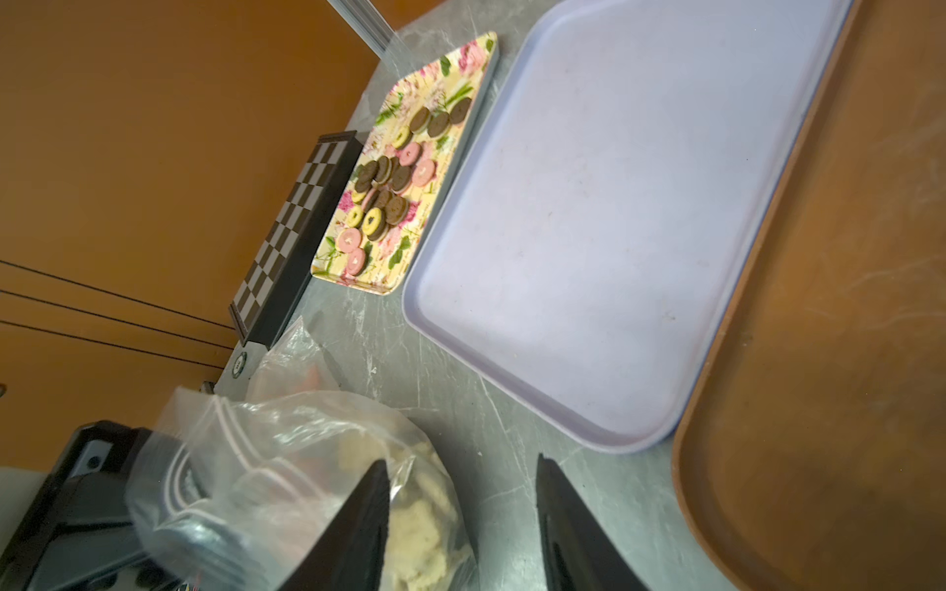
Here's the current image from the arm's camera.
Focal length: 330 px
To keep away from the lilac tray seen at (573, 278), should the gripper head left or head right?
left
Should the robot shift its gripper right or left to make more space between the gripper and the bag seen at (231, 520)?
right
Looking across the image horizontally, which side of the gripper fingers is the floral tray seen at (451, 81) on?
left
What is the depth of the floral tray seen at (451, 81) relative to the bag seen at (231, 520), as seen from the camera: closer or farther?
farther
